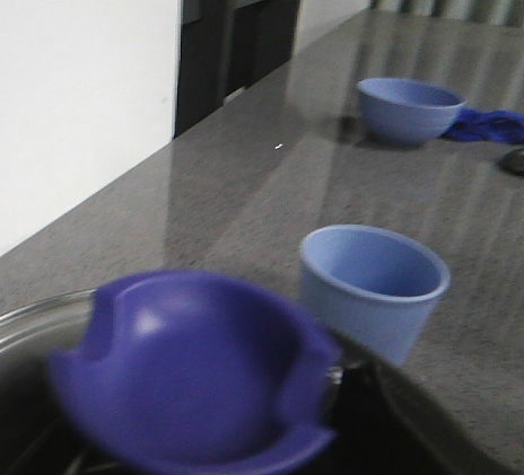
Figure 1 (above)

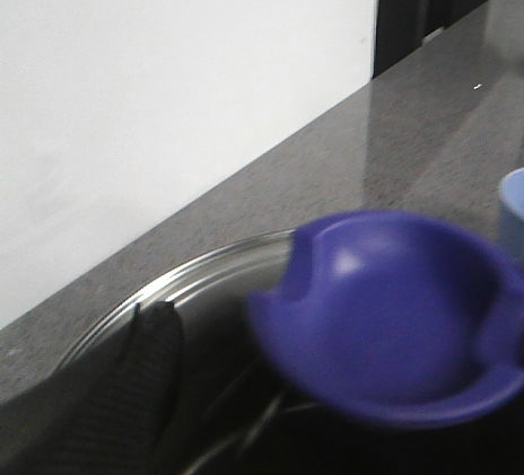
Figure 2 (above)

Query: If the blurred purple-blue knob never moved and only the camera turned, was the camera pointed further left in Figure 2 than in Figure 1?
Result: yes
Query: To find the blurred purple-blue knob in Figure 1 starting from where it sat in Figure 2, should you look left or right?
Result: left
